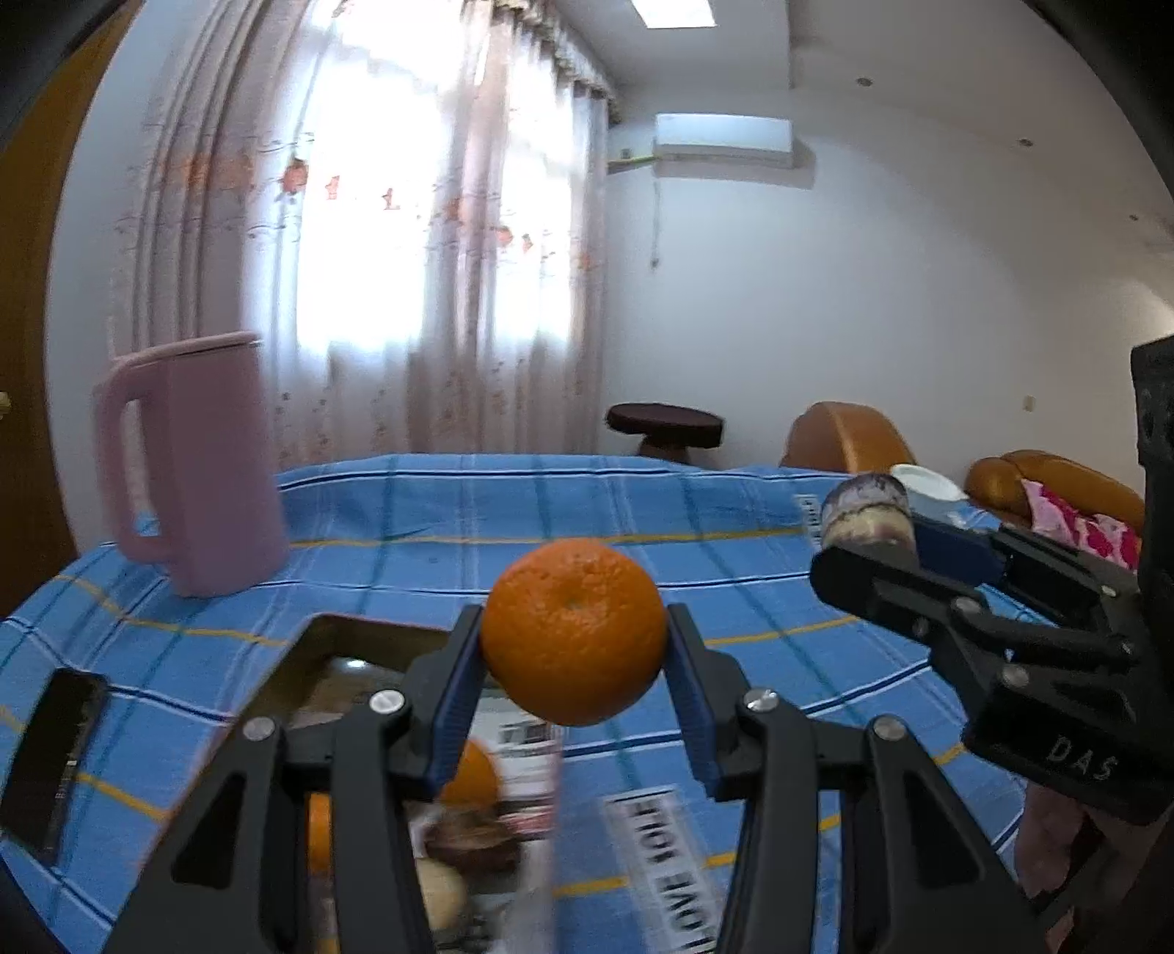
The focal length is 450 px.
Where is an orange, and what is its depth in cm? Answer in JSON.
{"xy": [572, 621], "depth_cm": 9.4}
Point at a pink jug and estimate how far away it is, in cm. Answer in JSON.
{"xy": [221, 538], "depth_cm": 28.7}
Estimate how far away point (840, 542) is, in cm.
11.1
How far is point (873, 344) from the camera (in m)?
2.017
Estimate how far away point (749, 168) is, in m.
1.928
